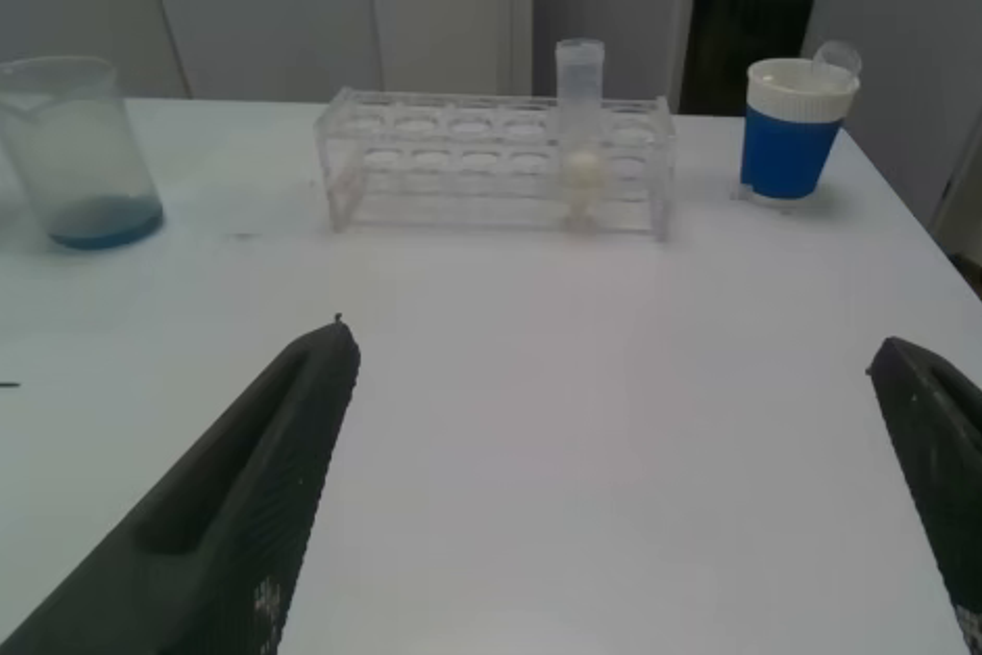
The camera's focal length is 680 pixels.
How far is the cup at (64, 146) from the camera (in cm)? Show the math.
True span ~ 12.1 cm
Endpoints: (34, 59), (99, 246)
Span in the image = sqrt((99 - 34)**2 + (246 - 59)**2) = 198 px
Distance from the camera = focal length * true span / span in the image = 680 * 12.1 / 198 = 41.6 cm
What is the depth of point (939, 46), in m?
1.390
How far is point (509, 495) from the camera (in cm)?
30.6
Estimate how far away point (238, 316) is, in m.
0.402
